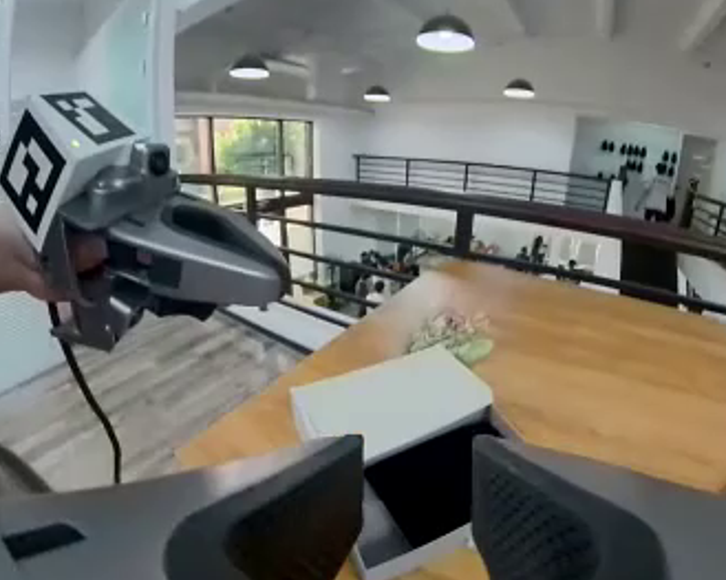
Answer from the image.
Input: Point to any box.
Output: [391, 395]
